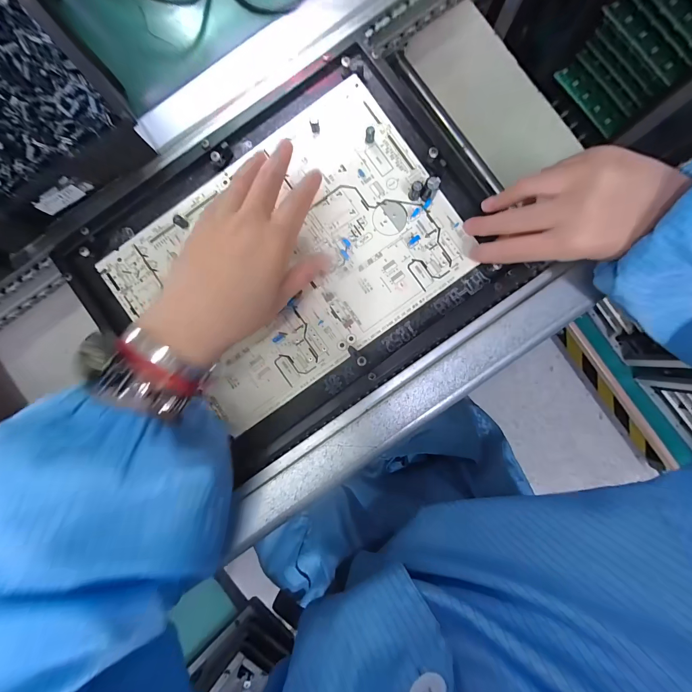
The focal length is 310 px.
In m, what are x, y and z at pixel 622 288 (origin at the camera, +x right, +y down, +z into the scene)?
(0.190, -0.039, 0.216)

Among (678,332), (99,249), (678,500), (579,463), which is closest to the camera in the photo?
(678,500)

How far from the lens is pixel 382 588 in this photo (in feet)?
0.709

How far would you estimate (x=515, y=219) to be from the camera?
22.7 cm

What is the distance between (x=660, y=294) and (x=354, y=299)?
0.212 metres

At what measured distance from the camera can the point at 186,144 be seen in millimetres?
279

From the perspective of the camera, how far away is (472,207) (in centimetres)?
26.8

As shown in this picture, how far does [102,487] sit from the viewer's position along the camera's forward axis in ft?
0.464

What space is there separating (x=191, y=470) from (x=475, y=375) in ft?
0.706

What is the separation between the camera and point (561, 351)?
104.6 centimetres

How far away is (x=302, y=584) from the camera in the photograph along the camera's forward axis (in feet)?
1.394

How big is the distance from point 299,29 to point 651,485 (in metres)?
0.452

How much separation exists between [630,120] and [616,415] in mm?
906

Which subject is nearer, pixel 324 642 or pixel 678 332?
pixel 324 642

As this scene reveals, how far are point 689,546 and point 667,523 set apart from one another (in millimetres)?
14

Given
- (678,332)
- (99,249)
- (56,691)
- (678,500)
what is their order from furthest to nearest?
1. (99,249)
2. (678,332)
3. (678,500)
4. (56,691)

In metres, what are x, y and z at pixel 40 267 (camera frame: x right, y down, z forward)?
(-0.285, -0.073, 0.294)

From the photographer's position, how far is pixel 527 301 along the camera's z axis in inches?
10.41

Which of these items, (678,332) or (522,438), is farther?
(522,438)

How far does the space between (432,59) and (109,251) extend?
0.421 m

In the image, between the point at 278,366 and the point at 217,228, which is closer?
the point at 217,228

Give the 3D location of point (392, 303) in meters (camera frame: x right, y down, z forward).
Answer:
(0.040, -0.037, 0.275)

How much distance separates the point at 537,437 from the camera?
3.477 feet
